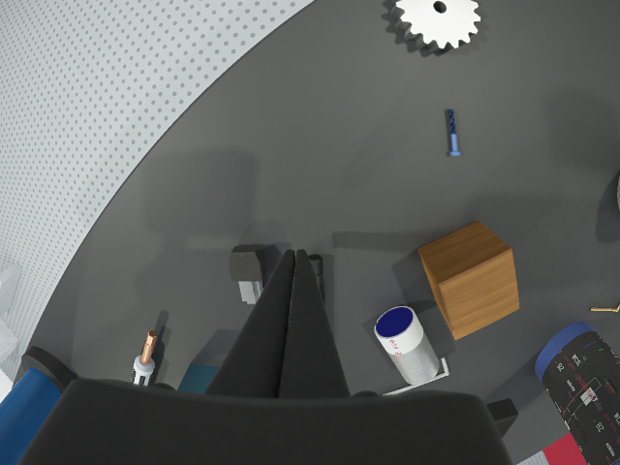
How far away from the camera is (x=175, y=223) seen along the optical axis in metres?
0.164

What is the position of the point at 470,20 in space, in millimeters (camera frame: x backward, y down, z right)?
(-104, -99, 75)

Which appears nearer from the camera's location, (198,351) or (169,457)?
(169,457)

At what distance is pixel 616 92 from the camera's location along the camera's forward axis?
0.112 m

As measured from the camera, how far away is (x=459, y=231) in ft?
0.505

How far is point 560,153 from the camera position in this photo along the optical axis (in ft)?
0.441

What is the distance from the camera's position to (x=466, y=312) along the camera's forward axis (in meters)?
0.131

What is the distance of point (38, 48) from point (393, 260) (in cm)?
184.9

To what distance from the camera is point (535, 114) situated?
12.8cm

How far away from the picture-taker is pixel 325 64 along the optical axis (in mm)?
130

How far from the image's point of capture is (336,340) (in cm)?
18.9

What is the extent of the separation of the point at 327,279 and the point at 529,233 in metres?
0.130

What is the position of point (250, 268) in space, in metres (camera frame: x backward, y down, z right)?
(-0.159, 0.019, -0.032)

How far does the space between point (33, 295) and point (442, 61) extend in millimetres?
2458

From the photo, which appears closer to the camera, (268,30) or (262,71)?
(262,71)

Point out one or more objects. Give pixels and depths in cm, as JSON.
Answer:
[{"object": "battery", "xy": [407, 345], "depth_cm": 15.6}, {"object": "bolt", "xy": [453, 135], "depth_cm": 13.4}, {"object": "screwdriver", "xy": [144, 362], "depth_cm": 19.6}, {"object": "gear", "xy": [435, 23], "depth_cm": 10.7}, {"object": "plug", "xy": [248, 270], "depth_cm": 15.9}, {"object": "hex key", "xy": [411, 387], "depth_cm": 20.1}]

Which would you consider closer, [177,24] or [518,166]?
[518,166]

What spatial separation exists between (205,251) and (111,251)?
0.241 feet
